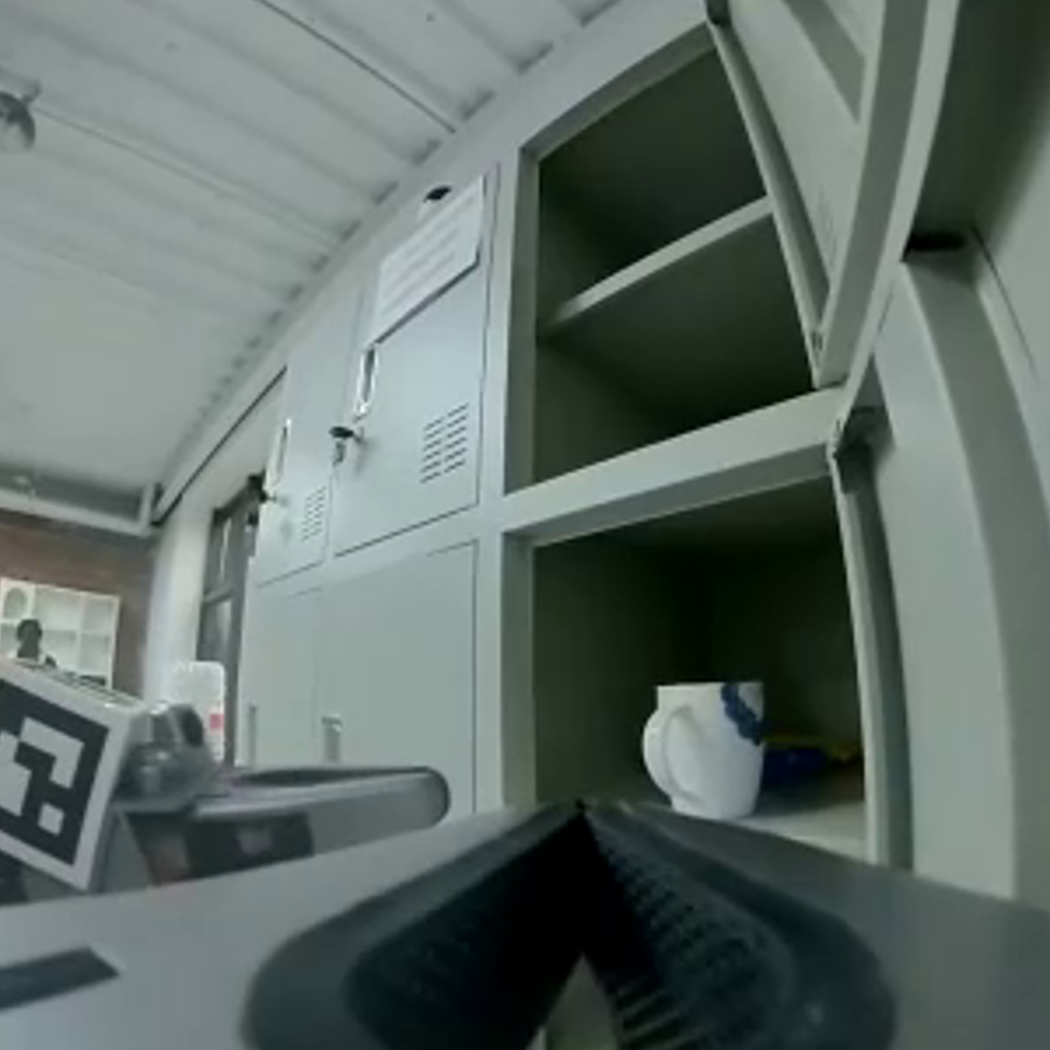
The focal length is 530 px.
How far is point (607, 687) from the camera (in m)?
0.463
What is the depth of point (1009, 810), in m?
0.086
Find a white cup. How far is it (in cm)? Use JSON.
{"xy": [701, 740], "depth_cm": 32.4}
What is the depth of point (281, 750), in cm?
57.7
